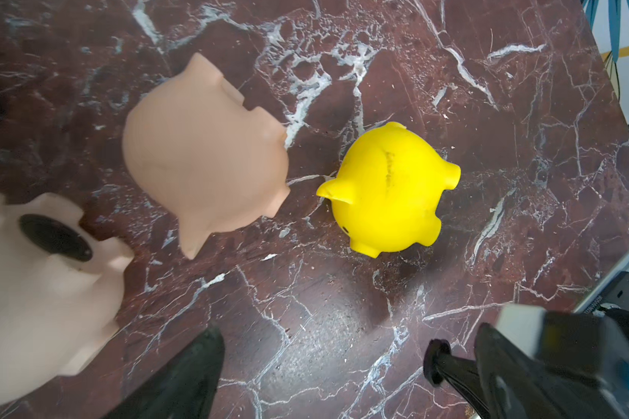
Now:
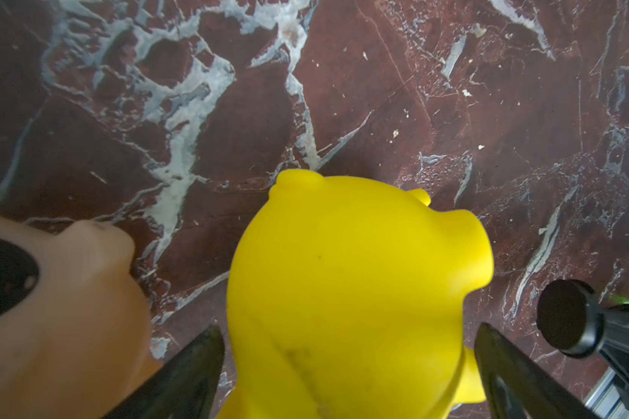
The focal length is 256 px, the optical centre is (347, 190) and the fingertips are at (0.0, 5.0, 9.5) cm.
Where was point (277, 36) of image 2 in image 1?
[353, 69]
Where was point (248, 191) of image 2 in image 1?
[327, 137]
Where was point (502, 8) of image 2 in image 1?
[467, 78]
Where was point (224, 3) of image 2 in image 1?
[332, 51]
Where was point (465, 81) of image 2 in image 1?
[445, 110]
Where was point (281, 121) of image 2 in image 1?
[348, 107]
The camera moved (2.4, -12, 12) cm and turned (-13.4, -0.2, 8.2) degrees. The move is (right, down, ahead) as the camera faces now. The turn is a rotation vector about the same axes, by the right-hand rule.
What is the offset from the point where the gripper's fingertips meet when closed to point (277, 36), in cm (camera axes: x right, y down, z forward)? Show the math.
Match in image 1: (353, 69)
Lens distortion: small
Corrected for the turn = (353, 69) rotated by (13.4, 0.2, -8.2) degrees = (330, -14)
Shift in x = 330 - 277 = 53 px
Pixels from centre = 330 - 347 = -17 px
Depth = (focal length · move right - pixels from centre · move ahead) / shift = (256 · 2.4 - (-17) · 12) / 53 = (614.4 - (-204)) / 53 = 818.4 / 53 = 15.4 cm
Right of the camera ≈ -4.2 cm
Down from the camera ≈ -8.7 cm
Offset = (right, down, depth) - fingertips = (-4.2, -8.7, 15.4) - (0.0, 5.0, 9.5) = (-4.2, -13.7, 5.9) cm
If I closed now, would that point be between the fingertips? no
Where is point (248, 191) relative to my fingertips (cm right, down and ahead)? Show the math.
Match in image 1: (327, 137)
Lens distortion: small
Corrected for the turn = (327, 137) rotated by (13.4, 0.2, -8.2) degrees = (314, 74)
Shift in y = 74 - 191 = -117 px
Pixels from centre = 74 - 190 = -116 px
Depth = (focal length · move down - pixels from centre · move ahead) / shift = (256 · (-12) - (-116) · 12) / (-117) = (-3072 - (-1392)) / (-117) = -1680 / (-117) = 14.4 cm
Right of the camera = (x - centre x) · depth / focal length = (248 - 347) · 14.4 / 256 = -5.6 cm
Down from the camera = (y - centre y) · depth / focal length = (191 - 190) · 14.4 / 256 = 0.1 cm
Offset = (right, down, depth) - fingertips = (-5.6, 0.1, 14.4) - (0.0, 5.0, 9.5) = (-5.6, -4.9, 4.9) cm
If I closed now, would that point be between the fingertips? no
